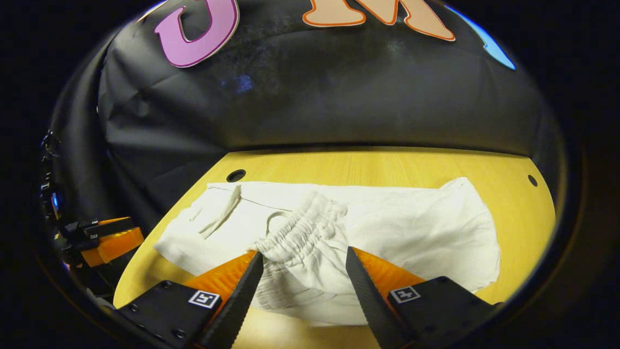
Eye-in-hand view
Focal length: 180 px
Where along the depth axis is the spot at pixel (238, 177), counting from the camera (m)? The spot at pixel (238, 177) appears at a camera distance of 0.456 metres.
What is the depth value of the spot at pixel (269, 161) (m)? The camera is separated from the spot at pixel (269, 161) by 0.490 metres.
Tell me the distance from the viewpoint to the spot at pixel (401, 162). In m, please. The spot at pixel (401, 162) sits 0.379 metres from the camera.
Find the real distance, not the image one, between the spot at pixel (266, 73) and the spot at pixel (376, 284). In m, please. distance from the spot at pixel (266, 73) to the spot at pixel (376, 284) is roughly 0.422 metres
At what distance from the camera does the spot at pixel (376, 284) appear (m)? Seen from the camera, the spot at pixel (376, 284) lies at a depth of 0.085 metres.
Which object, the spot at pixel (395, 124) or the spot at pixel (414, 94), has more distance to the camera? For the spot at pixel (395, 124) versus the spot at pixel (414, 94), the deeper object is the spot at pixel (395, 124).
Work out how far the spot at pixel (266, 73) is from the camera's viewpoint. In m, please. From where the picture was taken, the spot at pixel (266, 73) is about 0.313 metres away.
